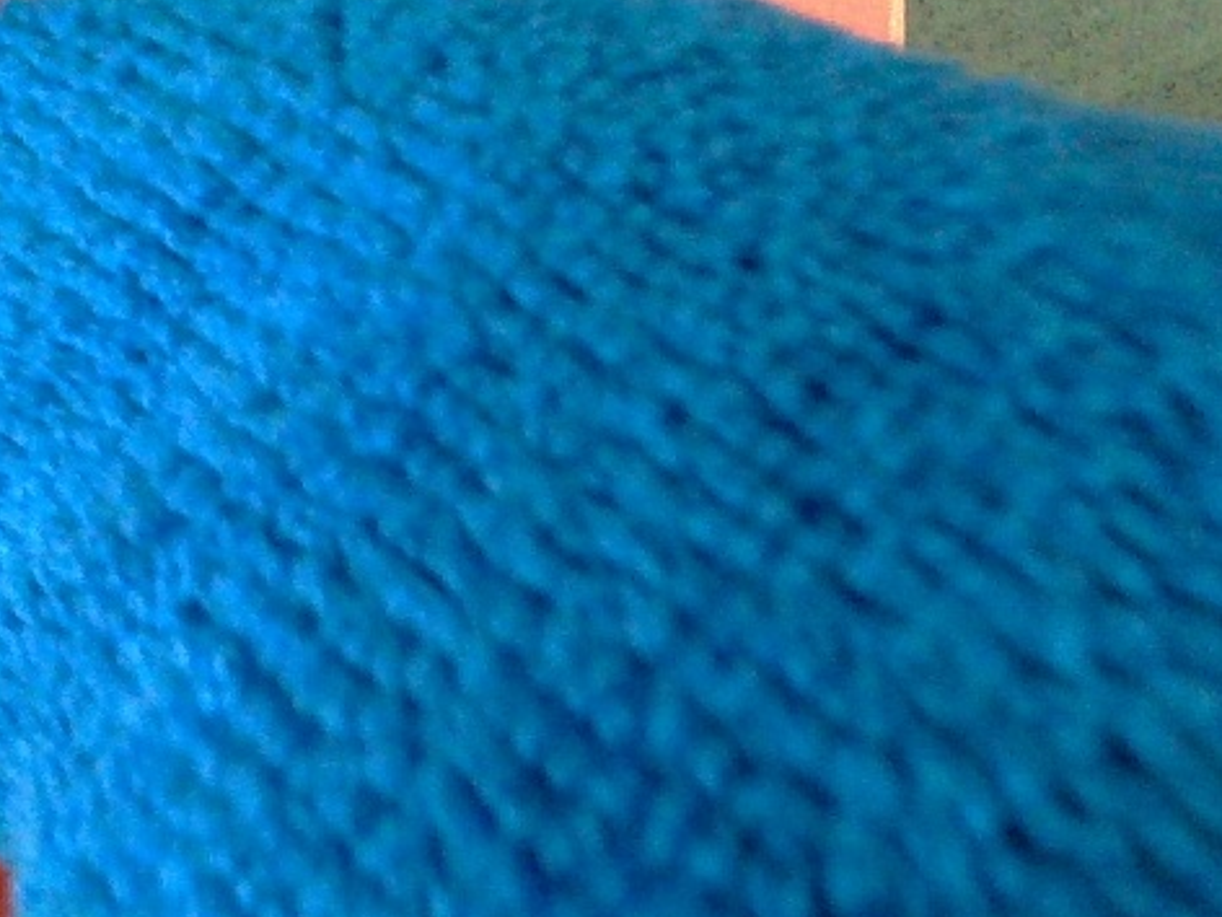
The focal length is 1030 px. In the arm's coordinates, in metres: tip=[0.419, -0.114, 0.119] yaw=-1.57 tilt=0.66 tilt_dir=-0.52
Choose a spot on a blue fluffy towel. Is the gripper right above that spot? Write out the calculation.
Blue fluffy towel: at (816, 819)
Spot straight below the gripper: (550, 824)
Error right in the picture ≈ 0.013 m
Error up in the picture ≈ 0.004 m
Picture right, in the arm's axes = (cos(yaw), sin(yaw)) = (cos(-1.57), sin(-1.57)) = (0.001, -1.000)
Picture up, in the arm's axes = (-sin(yaw), cos(yaw)) = (1.000, 0.001)
Move = error right · picture right + error up · picture up = 0.013 · (0.001, -1.000) + 0.004 · (1.000, 0.001) = (0.004, -0.013) m
New position = tip + move = (0.419, -0.114) + (0.004, -0.013) = (0.423, -0.127) m
Length of the move = √(0.004² + (-0.013)²) = 0.014 m
Lined up (within 0.02 m)? 0.014 < 0.02, so yes
